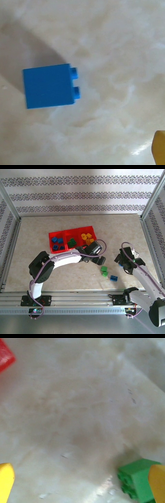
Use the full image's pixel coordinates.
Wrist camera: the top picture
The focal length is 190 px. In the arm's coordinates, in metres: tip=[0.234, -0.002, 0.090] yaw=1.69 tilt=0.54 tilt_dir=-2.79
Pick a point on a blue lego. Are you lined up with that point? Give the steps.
Blue lego: at (47, 86)
Going straight down, the gripper lands at: (70, 113)
Gap right in the picture ≈ -0.015 m
Gap up in the picture ≈ 0.025 m
Picture right, in the arm's axes = (cos(yaw), sin(yaw)) = (cos(1.69), sin(1.69)) = (-0.119, 0.993)
Picture up, in the arm's axes = (-sin(yaw), cos(yaw)) = (-0.993, -0.119)
Move = gap right × picture right + gap up × picture up = -0.015 × (-0.119, 0.993) + 0.025 × (-0.993, -0.119) = (-0.023, -0.018) m
New position = tip + move = (0.234, -0.002) + (-0.023, -0.018) = (0.211, -0.020) m
Distance to move = √((-0.023)² + (-0.018)²) = 0.029 m
Lined up (within 0.02 m)? 0.029 ≥ 0.02, so no
